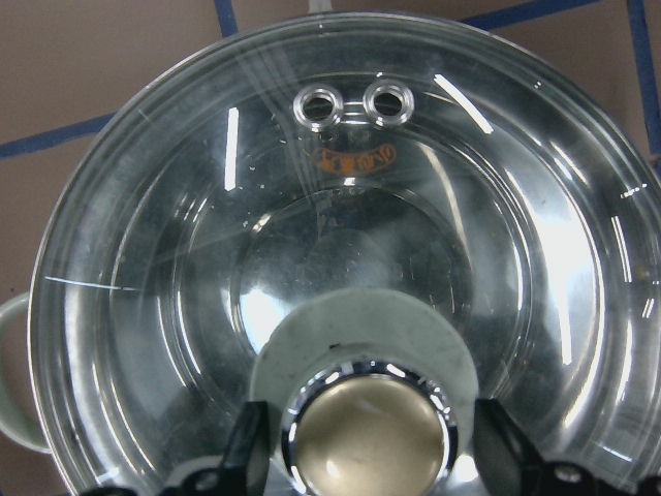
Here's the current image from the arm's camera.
For my depth test, please say which of pixel (373, 340) and pixel (80, 267) is the farther object.
[1] pixel (373, 340) [2] pixel (80, 267)
2
Kindly provide the distance between pixel (108, 359) and the knob near (367, 428).
[1] 7.5 centimeters [2] 12.0 centimeters [3] 19.0 centimeters
2
Pixel (108, 359) and pixel (363, 453): which one is nearer to the camera?
[1] pixel (108, 359) [2] pixel (363, 453)
2
The knob near (367, 428) or pixel (409, 281): which one is nearer the camera?
[1] the knob near (367, 428) [2] pixel (409, 281)
1
Work out how far pixel (354, 359) is from the camera's viewpoint.
[1] 6.8 centimeters [2] 12.2 centimeters [3] 22.1 centimeters [4] 3.7 centimeters
2
If I drew a straight line from pixel (373, 340) to pixel (80, 267), how long would it be?
[1] 50.9 centimeters [2] 24.3 centimeters [3] 11.6 centimeters [4] 5.5 centimeters
3
Camera distance of pixel (70, 162)?
[1] 7.5 centimeters [2] 15.0 centimeters [3] 59.7 centimeters [4] 29.9 centimeters
4
